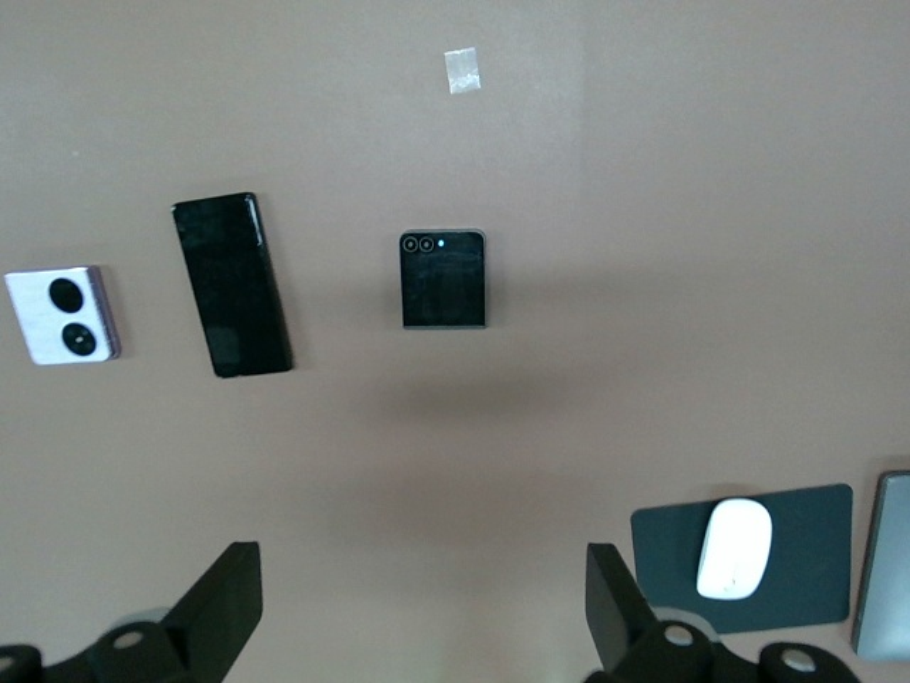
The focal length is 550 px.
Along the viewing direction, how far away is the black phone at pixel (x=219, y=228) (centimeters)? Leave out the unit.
46.2
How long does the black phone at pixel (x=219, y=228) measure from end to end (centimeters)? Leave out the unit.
15.3
